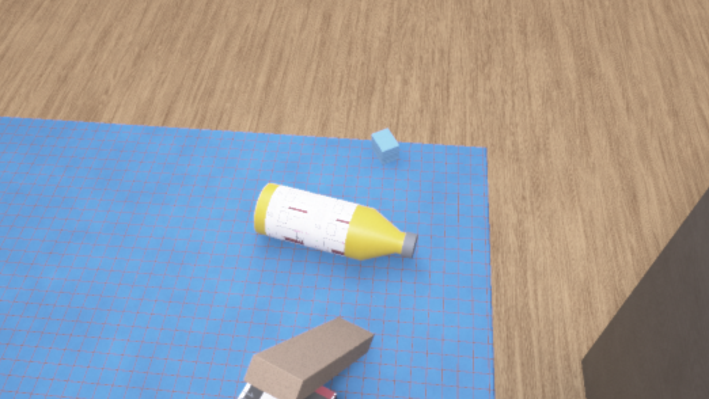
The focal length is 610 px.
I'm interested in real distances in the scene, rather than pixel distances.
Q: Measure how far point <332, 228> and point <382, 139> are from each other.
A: 17.2 cm
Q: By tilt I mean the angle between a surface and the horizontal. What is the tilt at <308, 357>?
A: 55°
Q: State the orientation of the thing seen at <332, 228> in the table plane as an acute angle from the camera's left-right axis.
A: 18°
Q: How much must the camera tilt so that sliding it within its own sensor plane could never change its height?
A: 35°
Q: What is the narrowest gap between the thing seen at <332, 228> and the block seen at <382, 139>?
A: 9.7 cm
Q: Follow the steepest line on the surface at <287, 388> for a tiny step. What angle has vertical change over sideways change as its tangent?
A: 35°
